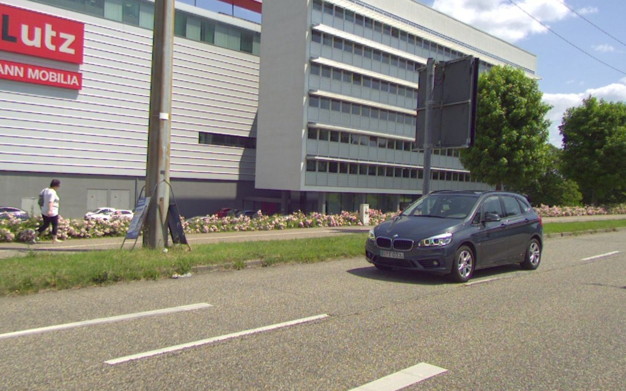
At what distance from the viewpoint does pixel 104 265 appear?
780cm

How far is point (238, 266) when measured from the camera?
31.9 feet

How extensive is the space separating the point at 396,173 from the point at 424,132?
49771mm

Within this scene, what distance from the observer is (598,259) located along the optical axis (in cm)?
1272

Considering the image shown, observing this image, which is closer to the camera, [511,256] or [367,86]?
[511,256]

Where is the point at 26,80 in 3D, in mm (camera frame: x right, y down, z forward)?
(-29222, -11291, 48787)

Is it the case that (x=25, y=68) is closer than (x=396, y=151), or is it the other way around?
(x=25, y=68)

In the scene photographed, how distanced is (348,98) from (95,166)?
29641mm

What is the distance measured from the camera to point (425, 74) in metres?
18.3

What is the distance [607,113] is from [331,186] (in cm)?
2788

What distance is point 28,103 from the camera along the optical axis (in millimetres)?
49489

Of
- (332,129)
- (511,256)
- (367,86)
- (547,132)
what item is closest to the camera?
(511,256)

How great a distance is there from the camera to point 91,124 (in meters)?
54.5

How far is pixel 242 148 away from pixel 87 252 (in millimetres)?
61908

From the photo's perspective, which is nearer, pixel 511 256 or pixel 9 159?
pixel 511 256

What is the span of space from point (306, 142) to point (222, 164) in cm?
1697

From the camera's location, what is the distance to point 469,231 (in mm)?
9233

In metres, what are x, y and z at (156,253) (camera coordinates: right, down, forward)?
(-2.98, 1.07, 9.50)

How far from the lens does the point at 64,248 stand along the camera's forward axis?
10.2 metres

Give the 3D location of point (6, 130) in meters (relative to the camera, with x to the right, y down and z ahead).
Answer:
(-30.82, -6.29, 48.00)

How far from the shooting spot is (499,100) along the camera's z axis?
29.1m

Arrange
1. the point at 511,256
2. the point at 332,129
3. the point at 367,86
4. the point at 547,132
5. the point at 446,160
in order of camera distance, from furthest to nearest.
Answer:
1. the point at 446,160
2. the point at 367,86
3. the point at 332,129
4. the point at 547,132
5. the point at 511,256

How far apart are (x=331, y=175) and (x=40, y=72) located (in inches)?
1297
